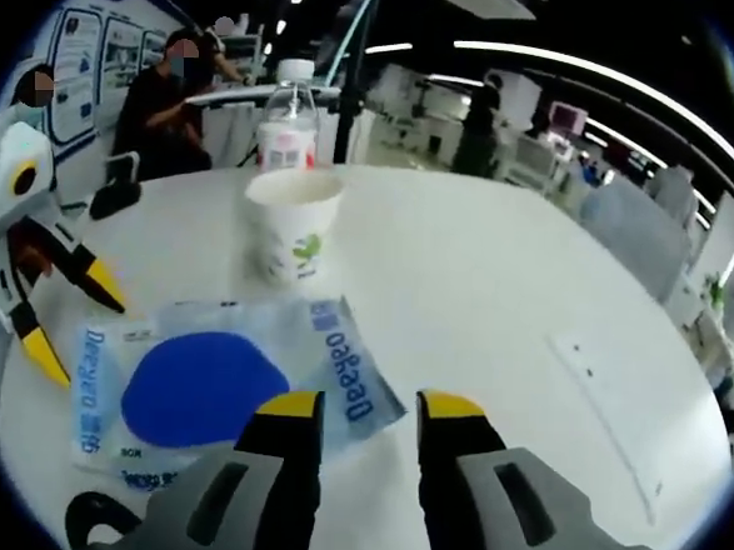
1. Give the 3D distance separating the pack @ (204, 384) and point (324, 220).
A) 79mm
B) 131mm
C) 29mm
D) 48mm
B)
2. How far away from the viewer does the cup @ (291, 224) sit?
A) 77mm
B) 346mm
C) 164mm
C)
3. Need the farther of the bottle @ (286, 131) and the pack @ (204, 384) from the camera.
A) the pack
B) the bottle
B)
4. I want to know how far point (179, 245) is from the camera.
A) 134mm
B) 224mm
B)
